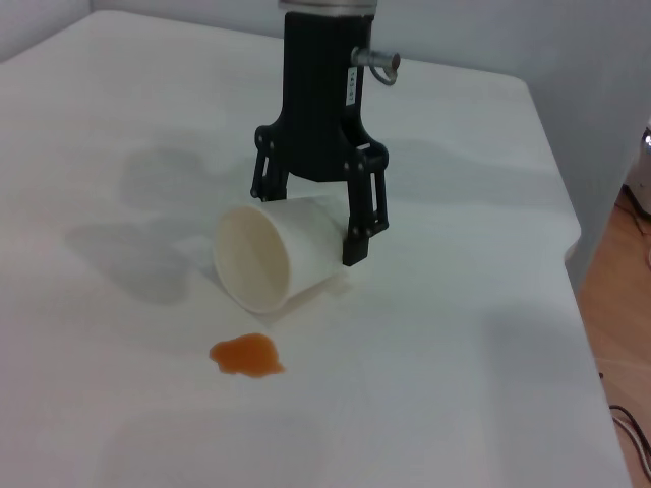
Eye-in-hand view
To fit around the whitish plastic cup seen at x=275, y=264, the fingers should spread 3.3 in.
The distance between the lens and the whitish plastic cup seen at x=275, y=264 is 15.0 in.
